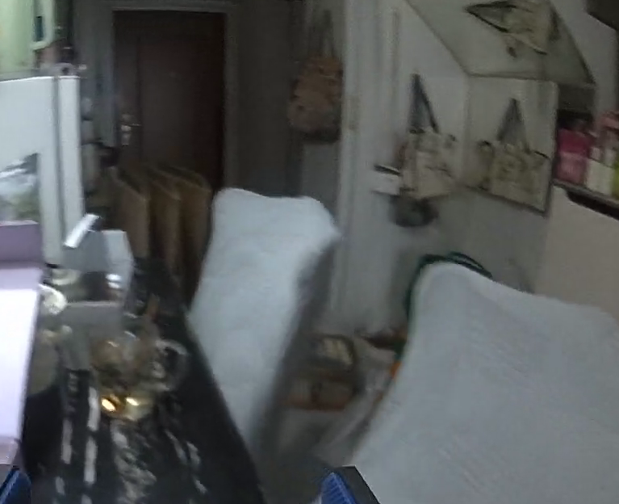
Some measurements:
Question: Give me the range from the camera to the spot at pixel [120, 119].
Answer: The camera is 364.0 centimetres from the spot at pixel [120, 119].

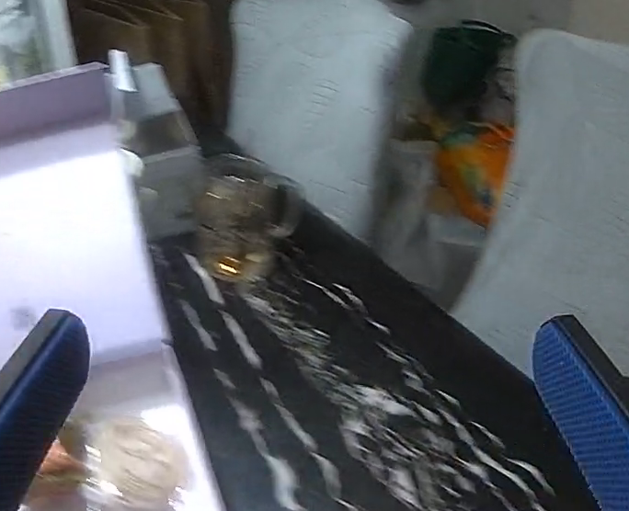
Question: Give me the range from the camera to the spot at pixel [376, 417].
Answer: The camera is 42.5 centimetres from the spot at pixel [376, 417].

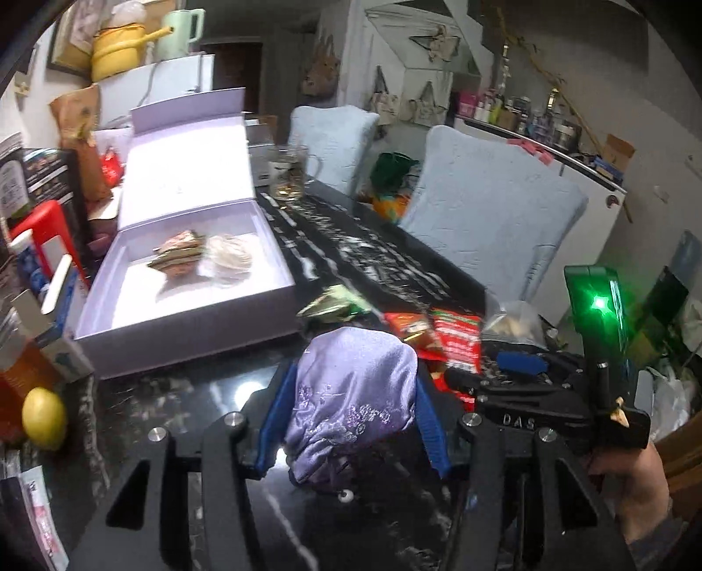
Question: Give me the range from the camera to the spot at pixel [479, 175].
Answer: The camera is 55.4 centimetres from the spot at pixel [479, 175].

